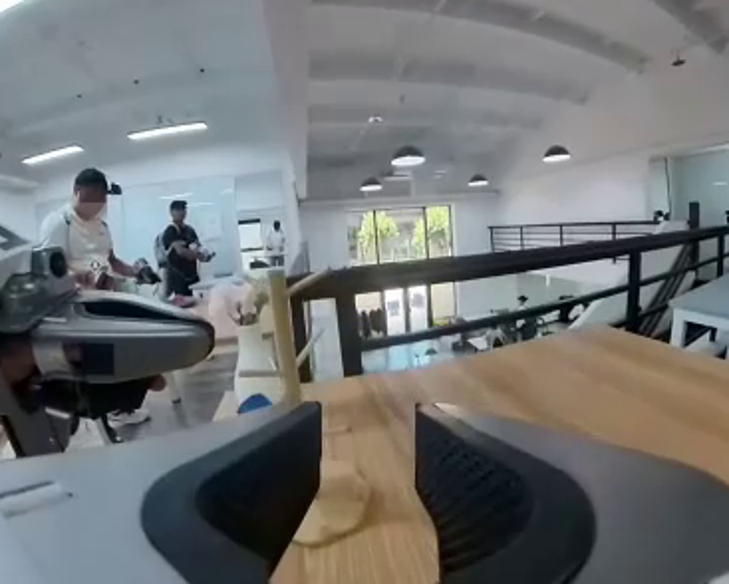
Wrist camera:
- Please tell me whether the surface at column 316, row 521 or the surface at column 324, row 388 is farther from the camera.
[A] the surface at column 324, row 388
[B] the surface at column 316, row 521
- A
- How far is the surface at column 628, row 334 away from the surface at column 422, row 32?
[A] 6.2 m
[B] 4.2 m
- B
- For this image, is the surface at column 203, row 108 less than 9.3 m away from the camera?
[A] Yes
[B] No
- A
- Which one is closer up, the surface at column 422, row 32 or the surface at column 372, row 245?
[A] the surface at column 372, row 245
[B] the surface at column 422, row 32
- B
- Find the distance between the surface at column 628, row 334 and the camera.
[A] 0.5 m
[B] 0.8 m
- B
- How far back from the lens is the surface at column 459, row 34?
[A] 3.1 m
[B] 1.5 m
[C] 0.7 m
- A
